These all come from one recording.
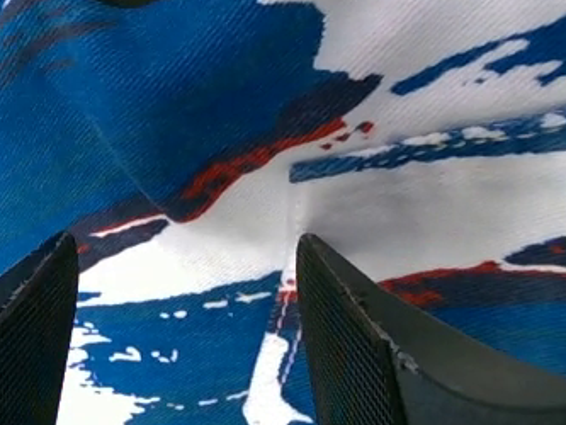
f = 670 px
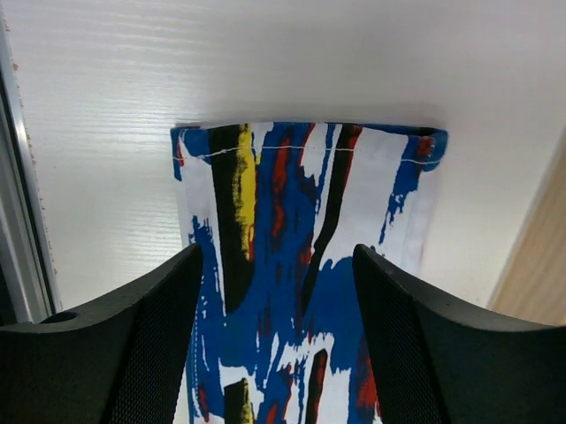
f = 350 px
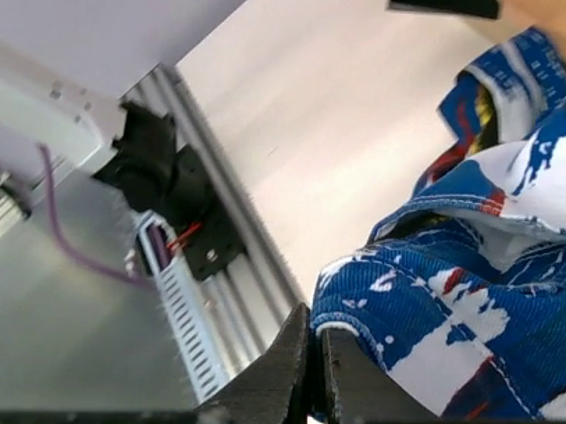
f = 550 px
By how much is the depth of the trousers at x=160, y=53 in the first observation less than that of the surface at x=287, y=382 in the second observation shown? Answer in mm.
147 millimeters
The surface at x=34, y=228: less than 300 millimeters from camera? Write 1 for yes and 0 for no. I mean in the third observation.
0
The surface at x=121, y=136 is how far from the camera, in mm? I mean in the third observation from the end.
134 millimeters
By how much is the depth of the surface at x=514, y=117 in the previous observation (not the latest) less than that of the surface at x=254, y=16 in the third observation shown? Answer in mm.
591 millimeters
